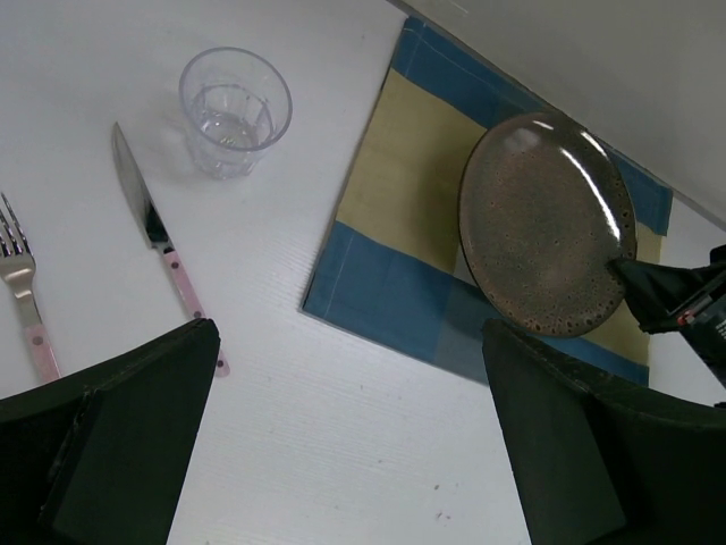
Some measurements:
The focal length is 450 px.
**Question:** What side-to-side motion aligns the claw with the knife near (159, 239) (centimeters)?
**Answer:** left 16.9 centimeters

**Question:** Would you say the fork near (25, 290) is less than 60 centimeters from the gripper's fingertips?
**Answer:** yes

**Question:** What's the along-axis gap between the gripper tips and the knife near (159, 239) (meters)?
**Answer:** approx. 0.182 meters

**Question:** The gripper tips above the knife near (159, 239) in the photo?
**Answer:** no

